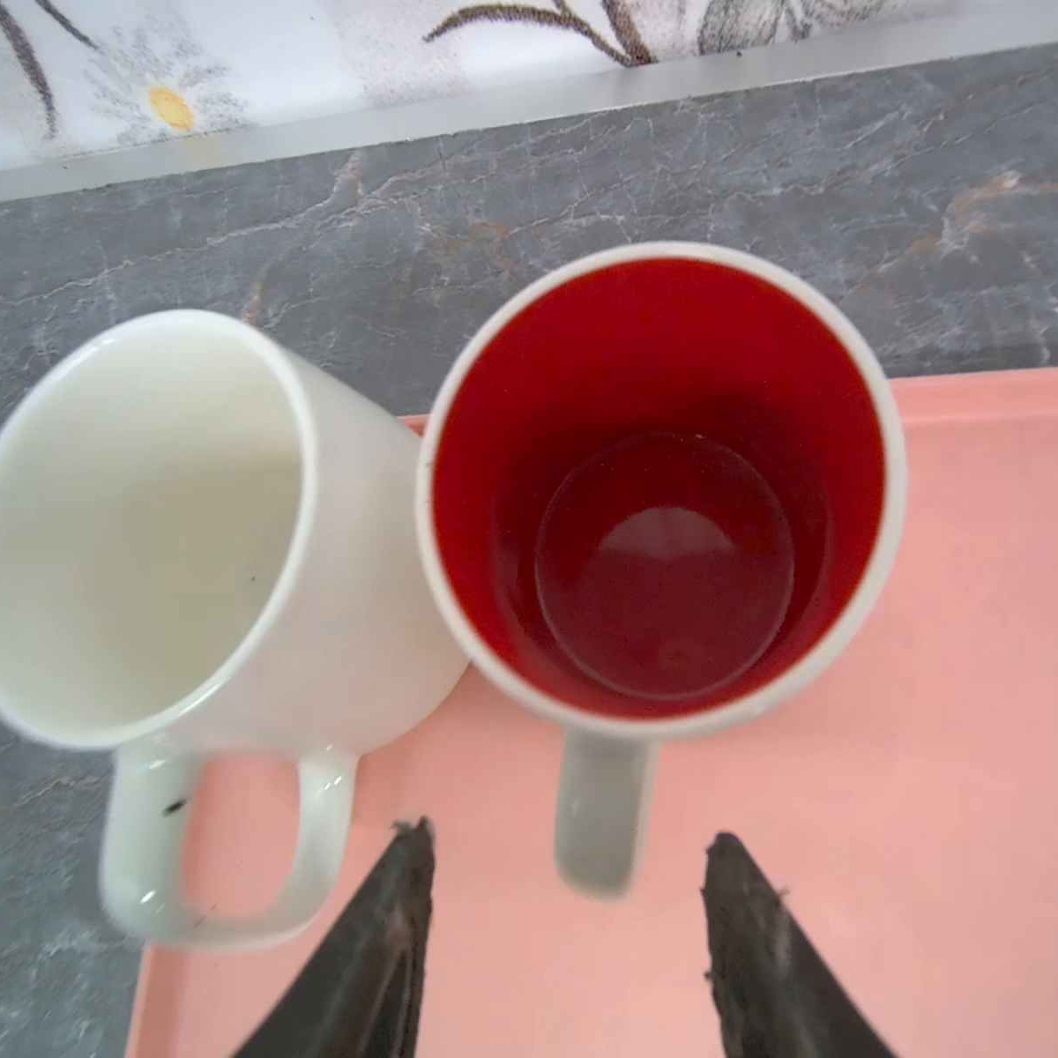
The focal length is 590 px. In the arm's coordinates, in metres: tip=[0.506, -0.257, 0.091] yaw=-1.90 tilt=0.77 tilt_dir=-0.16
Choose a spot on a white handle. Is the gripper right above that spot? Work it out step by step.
White handle: at (601, 784)
Spot straight below the gripper: (572, 846)
Gap right in the image ≈ 0.006 m
Gap up in the image ≈ 0.010 m
Image right, in the arm's axes = (cos(yaw), sin(yaw)) = (cos(-1.90), sin(-1.90)) = (-0.323, -0.946)
Image up, in the arm's axes = (-sin(yaw), cos(yaw)) = (0.946, -0.323)
Move = gap right * image right + gap up * image up = 0.006 * (-0.323, -0.946) + 0.010 * (0.946, -0.323) = (0.008, -0.009) m
Goal = tip + move = (0.506, -0.257) + (0.008, -0.009) = (0.514, -0.266) m
Length of the move = sqrt(0.008^2 + (-0.009)^2) = 0.012 m
Lined up (within 0.02 m)? 0.012 < 0.02, so yes
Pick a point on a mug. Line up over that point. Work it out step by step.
Mug: at (625, 545)
Spot straight below the gripper: (572, 846)
Gap right in the image ≈ 0.009 m
Gap up in the image ≈ 0.066 m
Image right, in the arm's axes = (cos(yaw), sin(yaw)) = (cos(-1.90), sin(-1.90)) = (-0.323, -0.946)
Image up, in the arm's axes = (-sin(yaw), cos(yaw)) = (0.946, -0.323)
Move = gap right * image right + gap up * image up = 0.009 * (-0.323, -0.946) + 0.066 * (0.946, -0.323) = (0.060, -0.030) m
Goal = tip + move = (0.506, -0.257) + (0.060, -0.030) = (0.566, -0.287) m
Length of the move = sqrt(0.060^2 + (-0.030)^2) = 0.067 m
Lined up already (within 0.02 m)? 0.067 >= 0.02, so no
